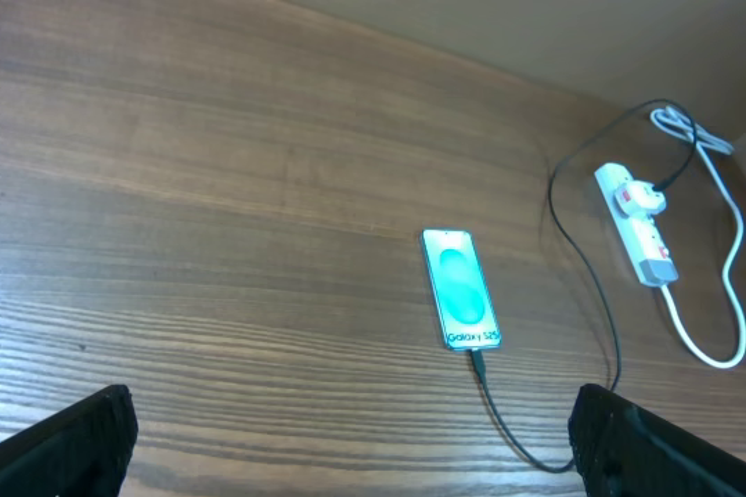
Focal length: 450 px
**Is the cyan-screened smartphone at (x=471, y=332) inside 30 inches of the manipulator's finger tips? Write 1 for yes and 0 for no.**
1

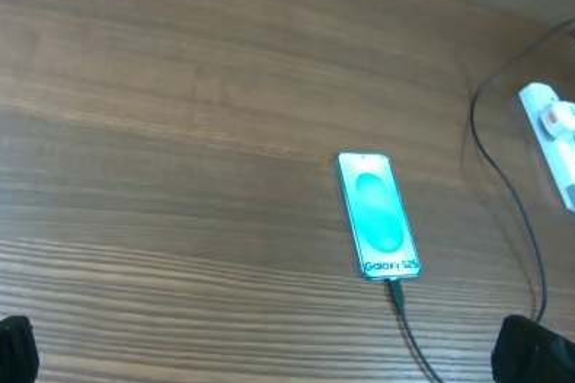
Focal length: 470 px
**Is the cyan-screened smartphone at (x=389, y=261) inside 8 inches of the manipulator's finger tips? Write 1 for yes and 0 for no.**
0

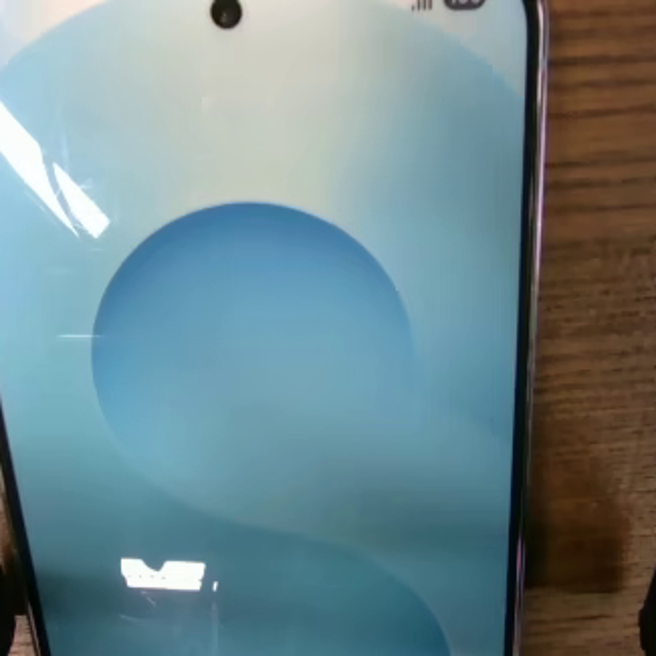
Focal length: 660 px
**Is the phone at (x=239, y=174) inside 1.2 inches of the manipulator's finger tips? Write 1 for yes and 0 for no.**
0

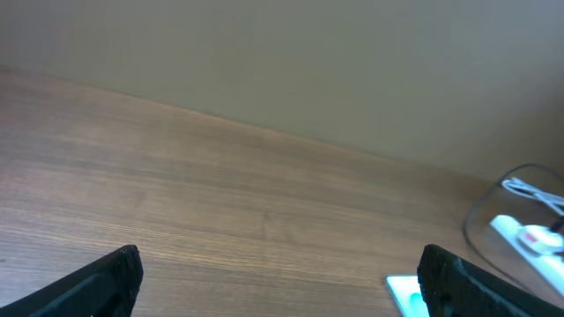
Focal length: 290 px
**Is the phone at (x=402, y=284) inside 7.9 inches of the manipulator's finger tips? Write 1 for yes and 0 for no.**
0

